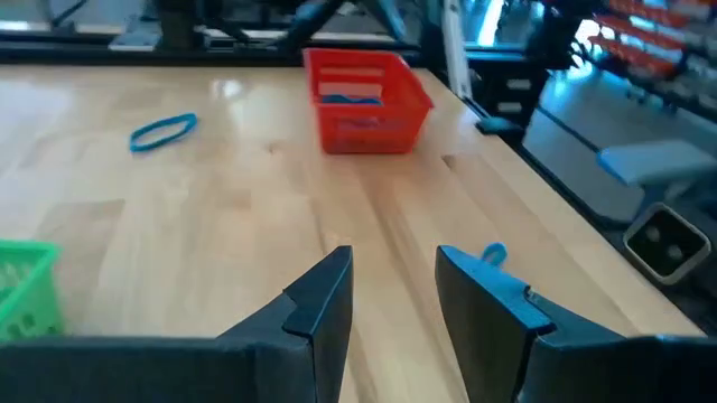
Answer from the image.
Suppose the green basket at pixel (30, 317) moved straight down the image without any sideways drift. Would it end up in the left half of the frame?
yes
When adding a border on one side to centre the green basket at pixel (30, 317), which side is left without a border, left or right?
right
